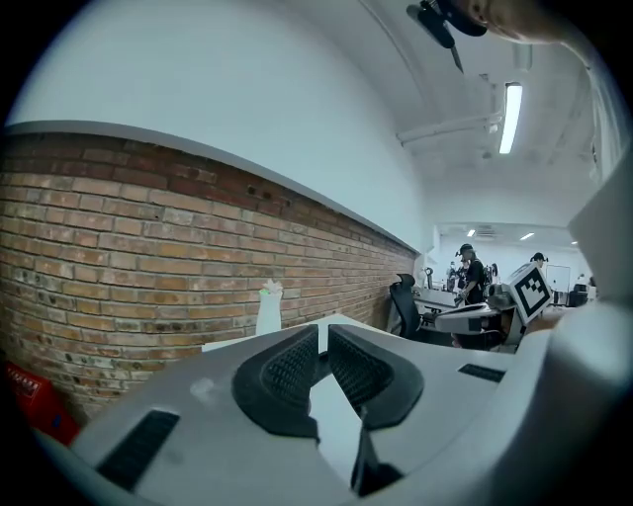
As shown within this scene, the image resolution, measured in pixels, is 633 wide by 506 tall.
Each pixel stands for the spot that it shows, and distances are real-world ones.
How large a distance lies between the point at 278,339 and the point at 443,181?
12.772 ft

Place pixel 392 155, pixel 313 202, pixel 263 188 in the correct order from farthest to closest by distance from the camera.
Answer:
pixel 392 155, pixel 313 202, pixel 263 188

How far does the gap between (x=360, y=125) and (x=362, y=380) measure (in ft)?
4.548

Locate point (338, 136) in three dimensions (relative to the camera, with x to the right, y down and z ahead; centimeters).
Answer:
(11.4, -69.0, 75.7)

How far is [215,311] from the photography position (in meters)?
0.515

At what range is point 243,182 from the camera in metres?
0.569

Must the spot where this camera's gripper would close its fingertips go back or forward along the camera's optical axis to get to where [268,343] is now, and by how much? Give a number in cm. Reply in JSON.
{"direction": "back", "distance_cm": 3.6}

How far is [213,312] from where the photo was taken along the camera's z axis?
1.671 ft

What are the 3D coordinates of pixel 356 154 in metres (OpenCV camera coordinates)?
(0.249, -0.662, 0.889)

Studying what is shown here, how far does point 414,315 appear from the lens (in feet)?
4.671

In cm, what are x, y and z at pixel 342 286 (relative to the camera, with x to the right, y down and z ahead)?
(17.3, 25.2, 109.5)

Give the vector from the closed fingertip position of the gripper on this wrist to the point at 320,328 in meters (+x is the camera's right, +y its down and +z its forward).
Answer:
(-0.001, 0.356, 0.643)

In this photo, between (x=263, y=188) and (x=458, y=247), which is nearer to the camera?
(x=263, y=188)

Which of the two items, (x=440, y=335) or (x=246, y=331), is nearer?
(x=246, y=331)

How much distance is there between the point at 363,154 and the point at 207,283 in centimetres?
121.3

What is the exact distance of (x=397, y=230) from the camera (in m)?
1.478

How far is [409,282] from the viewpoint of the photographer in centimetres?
152.7

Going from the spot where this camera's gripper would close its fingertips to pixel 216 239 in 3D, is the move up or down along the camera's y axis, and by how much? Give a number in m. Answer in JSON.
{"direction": "up", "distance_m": 0.104}

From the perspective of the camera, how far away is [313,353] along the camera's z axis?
92 millimetres

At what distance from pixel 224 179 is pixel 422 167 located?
3419 millimetres

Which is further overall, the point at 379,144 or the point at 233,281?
the point at 379,144

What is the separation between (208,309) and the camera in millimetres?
496

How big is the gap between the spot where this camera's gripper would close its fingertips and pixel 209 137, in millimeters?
597

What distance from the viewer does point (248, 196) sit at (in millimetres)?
592

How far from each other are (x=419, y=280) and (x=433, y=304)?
4.803 ft

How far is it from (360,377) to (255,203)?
0.693 metres

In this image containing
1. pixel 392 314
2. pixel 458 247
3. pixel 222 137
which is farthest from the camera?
pixel 458 247
